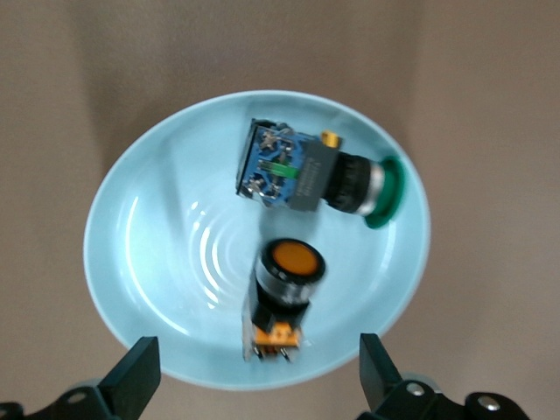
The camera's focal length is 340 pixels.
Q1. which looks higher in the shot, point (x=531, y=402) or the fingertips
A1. The fingertips

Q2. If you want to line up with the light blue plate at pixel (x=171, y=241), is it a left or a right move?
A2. Left

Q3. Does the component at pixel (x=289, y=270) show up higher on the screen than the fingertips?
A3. Yes

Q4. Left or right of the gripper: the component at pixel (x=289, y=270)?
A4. Right

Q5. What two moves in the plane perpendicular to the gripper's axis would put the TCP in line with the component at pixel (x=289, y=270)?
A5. Right 1.3 centimetres, up 3.3 centimetres

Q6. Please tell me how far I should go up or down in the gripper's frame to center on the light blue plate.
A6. Up 4.5 centimetres

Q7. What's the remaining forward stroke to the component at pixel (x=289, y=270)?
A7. About 0.7 centimetres

